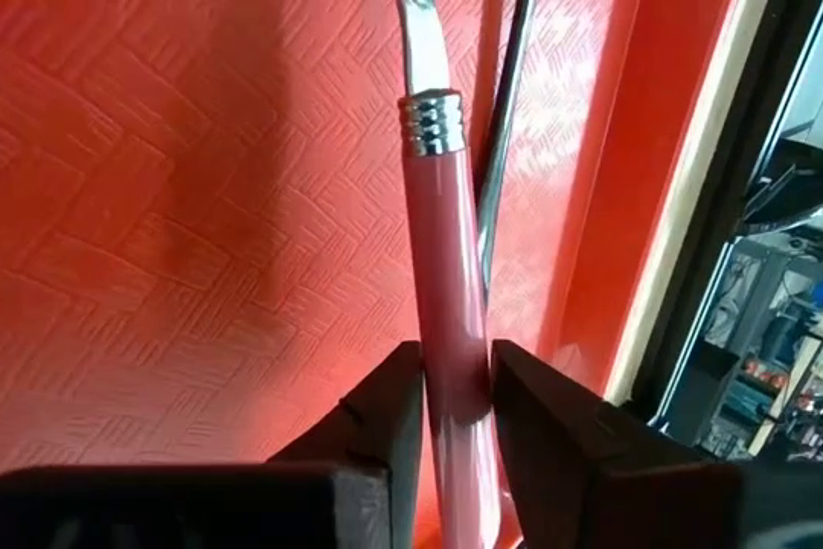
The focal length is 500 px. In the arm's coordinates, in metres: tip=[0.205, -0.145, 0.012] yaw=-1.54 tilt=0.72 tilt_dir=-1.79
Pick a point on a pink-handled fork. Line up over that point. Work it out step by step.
Pink-handled fork: pixel (436, 229)
Where the gripper would land: (386, 308)
Error right in the image ≈ -0.010 m, after correcting for the viewing angle (in raw pixels, the point is right of the landing spot)
Error up in the image ≈ 0.034 m
Image right, in the arm's axes = (cos(yaw), sin(yaw)) = (cos(-1.54), sin(-1.54)) = (0.031, -1.000)
Image up, in the arm's axes = (-sin(yaw), cos(yaw)) = (1.000, 0.031)
Move = error right × image right + error up × image up = -0.010 × (0.031, -1.000) + 0.034 × (1.000, 0.031) = (0.034, 0.011) m
Goal = tip + move = (0.205, -0.145) + (0.034, 0.011) = (0.239, -0.134) m
Length of the move = √(0.034² + 0.011²) = 0.036 m
Lined up already (within 0.02 m)? 0.036 ≥ 0.02, so no
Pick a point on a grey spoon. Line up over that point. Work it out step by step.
Grey spoon: pixel (505, 92)
Where the gripper would land: (386, 308)
Error right in the image ≈ 0.031 m
Error up in the image ≈ 0.050 m
Image right, in the arm's axes = (cos(yaw), sin(yaw)) = (cos(-1.54), sin(-1.54)) = (0.031, -1.000)
Image up, in the arm's axes = (-sin(yaw), cos(yaw)) = (1.000, 0.031)
Move = error right × image right + error up × image up = 0.031 × (0.031, -1.000) + 0.050 × (1.000, 0.031) = (0.051, -0.029) m
Goal = tip + move = (0.205, -0.145) + (0.051, -0.029) = (0.256, -0.174) m
Length of the move = √(0.051² + (-0.029)²) = 0.059 m
Lined up already (within 0.02 m)? 0.059 ≥ 0.02, so no
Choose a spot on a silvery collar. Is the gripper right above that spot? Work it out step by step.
Silvery collar: pixel (430, 124)
Where the gripper would land: (386, 308)
Error right in the image ≈ -0.007 m, after correcting for the viewing angle (in raw pixels, the point is right of the landing spot)
Error up in the image ≈ 0.051 m
Image right, in the arm's axes = (cos(yaw), sin(yaw)) = (cos(-1.54), sin(-1.54)) = (0.031, -1.000)
Image up, in the arm's axes = (-sin(yaw), cos(yaw)) = (1.000, 0.031)
Move = error right × image right + error up × image up = -0.007 × (0.031, -1.000) + 0.051 × (1.000, 0.031) = (0.051, 0.009) m
Goal = tip + move = (0.205, -0.145) + (0.051, 0.009) = (0.256, -0.136) m
Length of the move = √(0.051² + 0.009²) = 0.052 m
Lined up (within 0.02 m)? 0.052 ≥ 0.02, so no
